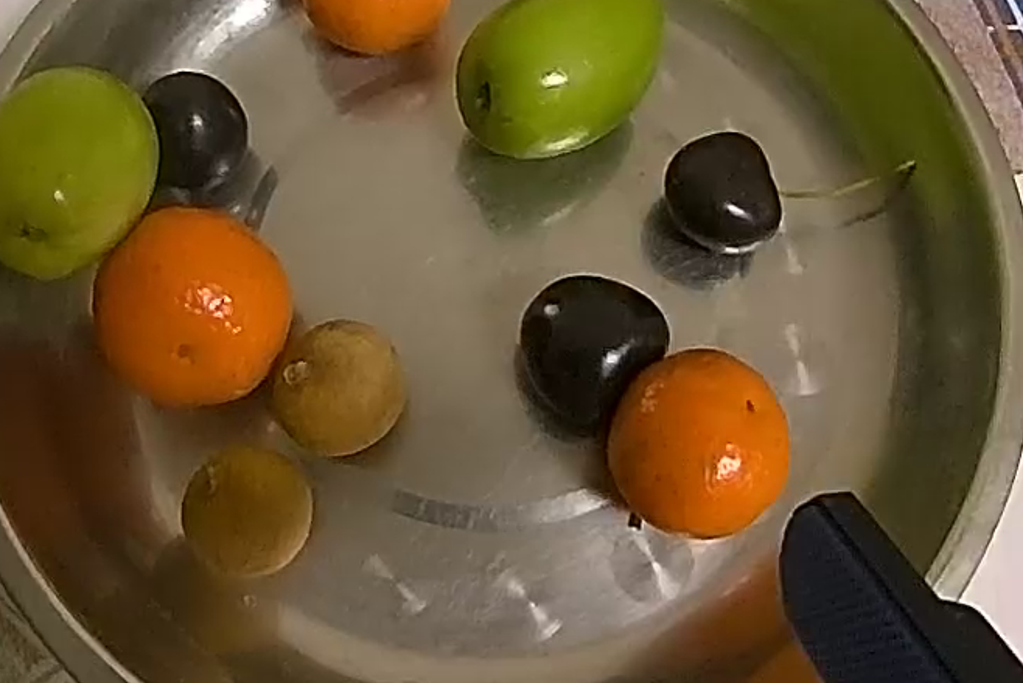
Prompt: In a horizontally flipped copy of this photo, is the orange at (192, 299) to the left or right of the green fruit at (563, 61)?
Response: right

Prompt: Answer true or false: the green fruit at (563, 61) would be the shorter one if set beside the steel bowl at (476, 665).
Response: true

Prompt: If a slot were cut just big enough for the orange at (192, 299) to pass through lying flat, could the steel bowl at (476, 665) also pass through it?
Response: no

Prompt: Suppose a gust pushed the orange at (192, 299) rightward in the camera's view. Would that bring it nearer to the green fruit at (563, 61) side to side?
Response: yes

